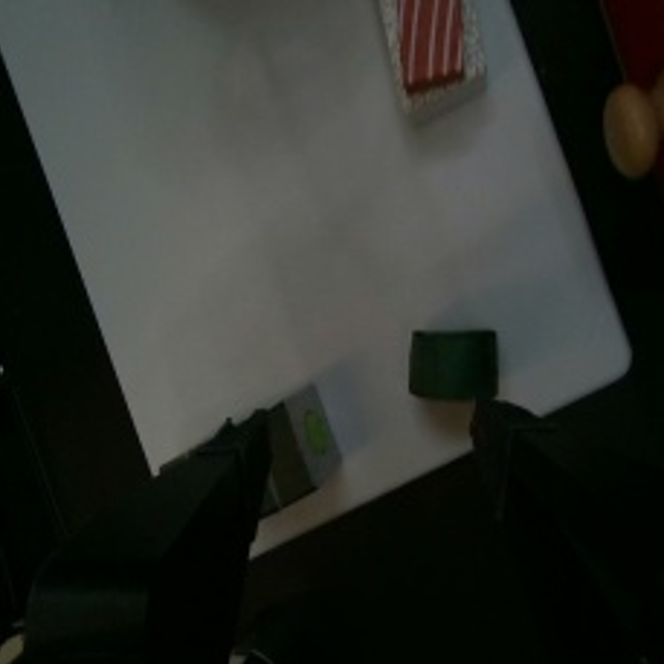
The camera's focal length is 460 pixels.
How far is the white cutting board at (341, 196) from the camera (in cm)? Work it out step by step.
Actual size: about 27.1 cm
Edges: (87, 288), (548, 123)
Apparent size = sqrt((548 - 87)^2 + (288 - 123)^2) = 490 px
Depth = focal length * actual size / apparent size = 460 * 27.1 / 490 = 25.4 cm
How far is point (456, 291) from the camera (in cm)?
21.8
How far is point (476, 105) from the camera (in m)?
0.207
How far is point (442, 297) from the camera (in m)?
0.221
